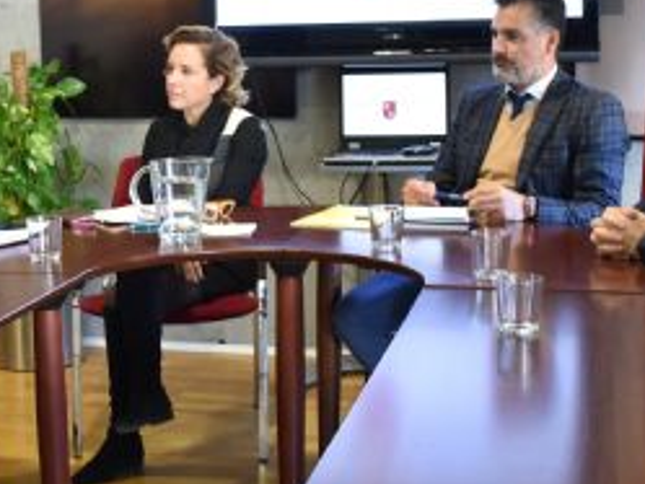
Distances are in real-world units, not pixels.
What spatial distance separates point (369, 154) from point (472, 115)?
1.08 metres

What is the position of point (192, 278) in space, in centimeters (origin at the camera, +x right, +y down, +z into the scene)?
(-37, 10, 386)

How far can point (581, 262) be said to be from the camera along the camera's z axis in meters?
2.84

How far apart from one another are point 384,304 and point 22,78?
6.35 feet

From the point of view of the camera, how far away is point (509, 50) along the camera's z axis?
3648mm

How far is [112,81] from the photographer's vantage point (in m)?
5.24

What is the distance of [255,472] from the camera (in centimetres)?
395

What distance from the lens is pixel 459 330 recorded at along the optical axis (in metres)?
2.25

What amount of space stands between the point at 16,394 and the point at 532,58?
7.22ft

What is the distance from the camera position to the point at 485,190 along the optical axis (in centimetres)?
331

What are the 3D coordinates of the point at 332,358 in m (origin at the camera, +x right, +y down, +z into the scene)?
(0.02, 0.30, 3.63)

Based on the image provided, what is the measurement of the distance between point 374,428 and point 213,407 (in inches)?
115

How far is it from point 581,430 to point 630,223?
1.20 m

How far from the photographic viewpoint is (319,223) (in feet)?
11.0

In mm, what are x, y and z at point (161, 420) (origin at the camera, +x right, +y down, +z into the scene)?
(-451, 502, 3848)

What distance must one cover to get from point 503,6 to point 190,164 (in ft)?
3.17

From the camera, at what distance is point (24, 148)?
485 centimetres

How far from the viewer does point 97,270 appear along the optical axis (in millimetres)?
2878
